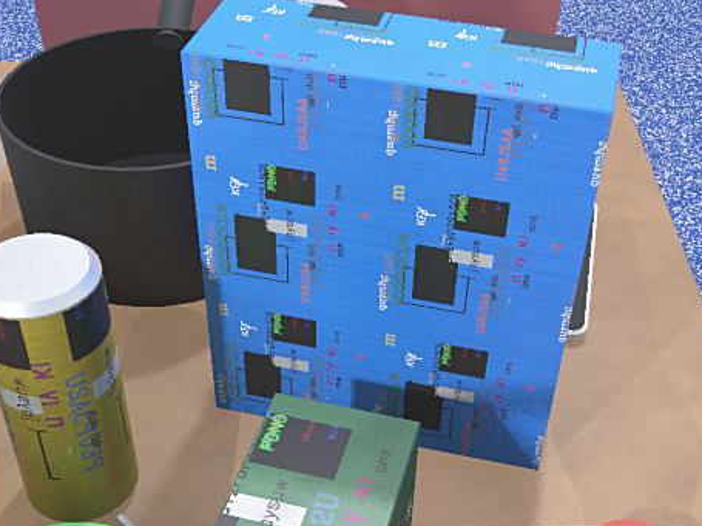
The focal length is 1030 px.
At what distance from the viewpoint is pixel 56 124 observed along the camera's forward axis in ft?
2.203

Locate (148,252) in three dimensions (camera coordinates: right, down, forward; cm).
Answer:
(-11.2, -0.6, 57.7)

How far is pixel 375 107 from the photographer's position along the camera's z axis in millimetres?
407

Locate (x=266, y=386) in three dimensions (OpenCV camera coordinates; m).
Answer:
(-0.043, 0.063, 0.519)

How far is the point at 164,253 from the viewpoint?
57.9cm

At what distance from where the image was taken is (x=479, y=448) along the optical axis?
0.507m

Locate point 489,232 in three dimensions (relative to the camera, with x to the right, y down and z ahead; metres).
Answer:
(0.058, -0.013, 0.429)

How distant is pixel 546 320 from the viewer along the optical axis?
449 mm

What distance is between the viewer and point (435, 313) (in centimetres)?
46.2

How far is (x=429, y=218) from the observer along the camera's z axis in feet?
1.418

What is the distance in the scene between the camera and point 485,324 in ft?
1.506

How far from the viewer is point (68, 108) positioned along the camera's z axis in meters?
0.676
